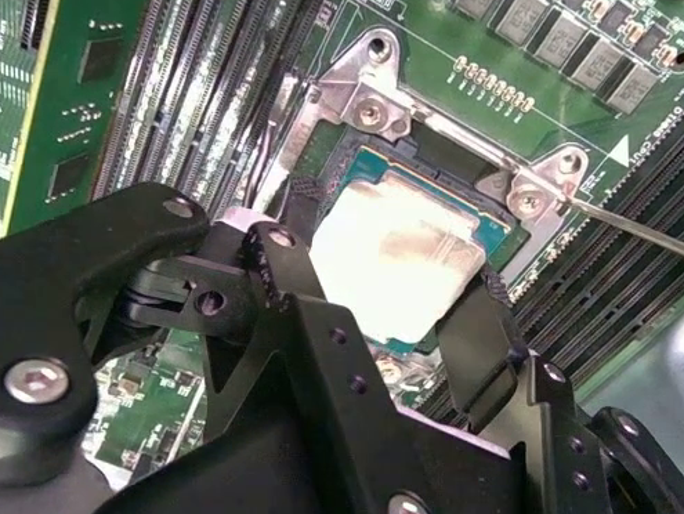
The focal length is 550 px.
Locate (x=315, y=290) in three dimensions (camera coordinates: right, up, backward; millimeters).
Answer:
(-5, -6, -101)

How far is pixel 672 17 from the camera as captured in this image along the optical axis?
0.395ft

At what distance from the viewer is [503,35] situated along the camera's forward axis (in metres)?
0.120

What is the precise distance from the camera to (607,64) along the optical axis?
0.120m

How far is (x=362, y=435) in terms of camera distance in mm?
68

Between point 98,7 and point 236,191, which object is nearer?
point 98,7

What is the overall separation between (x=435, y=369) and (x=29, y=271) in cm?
13.2

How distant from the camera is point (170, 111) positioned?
0.137 m

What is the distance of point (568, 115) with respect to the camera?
133mm

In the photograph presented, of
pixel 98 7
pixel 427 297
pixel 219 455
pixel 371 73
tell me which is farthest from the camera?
pixel 427 297

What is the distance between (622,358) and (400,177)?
0.098 m

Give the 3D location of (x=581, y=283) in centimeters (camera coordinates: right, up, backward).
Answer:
(7.0, -0.8, -15.7)

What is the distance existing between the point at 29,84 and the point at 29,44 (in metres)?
0.019

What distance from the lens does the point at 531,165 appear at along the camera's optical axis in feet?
0.458

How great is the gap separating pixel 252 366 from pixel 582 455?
0.058m

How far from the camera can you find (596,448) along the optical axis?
0.302 feet

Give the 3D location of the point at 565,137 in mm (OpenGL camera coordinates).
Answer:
(56, 30, -136)

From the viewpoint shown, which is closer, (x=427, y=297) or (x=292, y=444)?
(x=292, y=444)

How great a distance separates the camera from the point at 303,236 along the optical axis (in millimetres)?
124

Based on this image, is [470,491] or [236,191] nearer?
[470,491]

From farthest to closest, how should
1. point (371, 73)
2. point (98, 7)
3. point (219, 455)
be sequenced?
point (371, 73), point (98, 7), point (219, 455)
